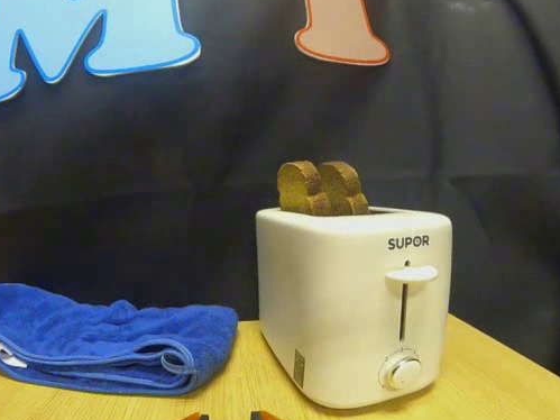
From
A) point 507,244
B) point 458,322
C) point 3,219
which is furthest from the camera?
point 507,244

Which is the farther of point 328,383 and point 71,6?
point 71,6

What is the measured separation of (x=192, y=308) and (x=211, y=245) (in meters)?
0.095

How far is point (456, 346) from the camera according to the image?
1.163ft

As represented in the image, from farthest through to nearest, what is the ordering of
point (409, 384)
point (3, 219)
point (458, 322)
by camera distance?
1. point (458, 322)
2. point (3, 219)
3. point (409, 384)

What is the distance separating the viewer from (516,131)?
1.533ft

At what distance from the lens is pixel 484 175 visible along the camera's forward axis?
19.73 inches

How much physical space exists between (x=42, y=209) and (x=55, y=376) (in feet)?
0.792

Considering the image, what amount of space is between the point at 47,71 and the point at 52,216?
0.224m

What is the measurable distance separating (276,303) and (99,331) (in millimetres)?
200

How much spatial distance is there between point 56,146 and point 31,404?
340 mm

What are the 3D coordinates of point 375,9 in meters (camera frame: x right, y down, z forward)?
(0.176, -0.394, 0.516)

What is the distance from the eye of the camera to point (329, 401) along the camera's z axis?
0.238 metres

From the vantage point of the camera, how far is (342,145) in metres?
0.499

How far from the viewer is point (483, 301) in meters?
0.498

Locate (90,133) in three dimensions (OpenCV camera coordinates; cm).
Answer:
(-22.8, -11.7, 39.5)

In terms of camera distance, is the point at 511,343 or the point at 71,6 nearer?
the point at 71,6

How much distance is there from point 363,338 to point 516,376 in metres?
0.192

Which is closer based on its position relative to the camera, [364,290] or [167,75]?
[364,290]

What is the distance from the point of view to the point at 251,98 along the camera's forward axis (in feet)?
1.496

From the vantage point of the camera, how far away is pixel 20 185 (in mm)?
375

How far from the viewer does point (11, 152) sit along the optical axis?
0.368 m

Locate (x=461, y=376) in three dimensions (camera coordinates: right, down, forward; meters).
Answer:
(0.184, 0.169, 0.281)
